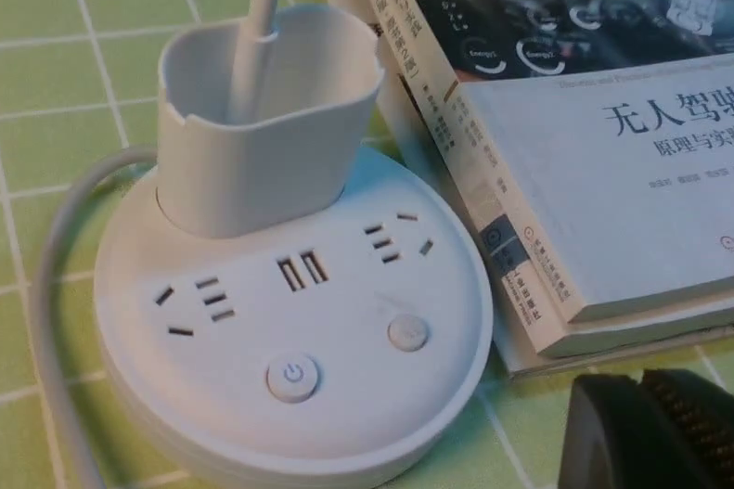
Query: Compute the depth of the button at (291,375) in camera coordinates. Roughly is fine.
Result: 25 cm
